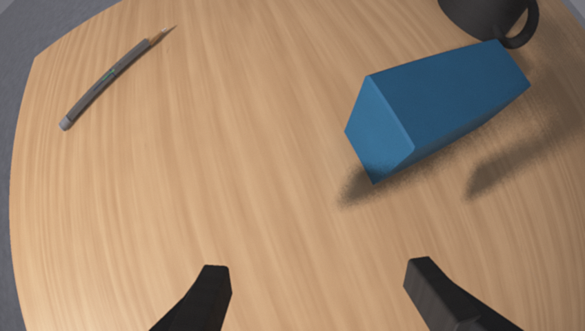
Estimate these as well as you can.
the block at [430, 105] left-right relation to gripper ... right
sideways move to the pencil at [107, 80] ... left 15.6 cm
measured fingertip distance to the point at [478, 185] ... 12.4 cm
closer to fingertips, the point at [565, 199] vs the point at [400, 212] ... the point at [400, 212]
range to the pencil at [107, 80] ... 16.0 cm
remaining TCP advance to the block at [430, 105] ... 1.6 cm
